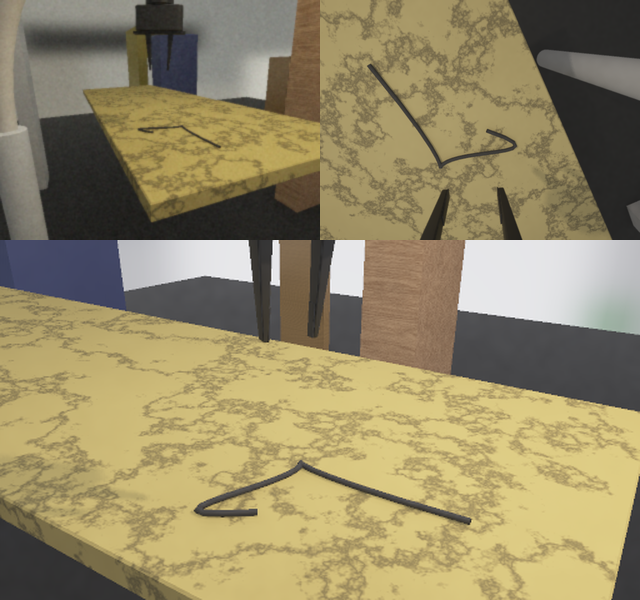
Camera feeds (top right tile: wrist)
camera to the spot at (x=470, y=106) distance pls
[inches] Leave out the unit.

11.7

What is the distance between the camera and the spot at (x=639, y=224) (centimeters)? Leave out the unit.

142.2

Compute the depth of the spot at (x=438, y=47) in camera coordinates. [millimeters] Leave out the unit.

266

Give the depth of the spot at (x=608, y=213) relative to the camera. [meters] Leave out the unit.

1.514

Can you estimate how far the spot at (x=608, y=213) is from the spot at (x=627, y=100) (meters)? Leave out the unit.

0.875

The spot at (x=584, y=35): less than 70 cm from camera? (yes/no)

no

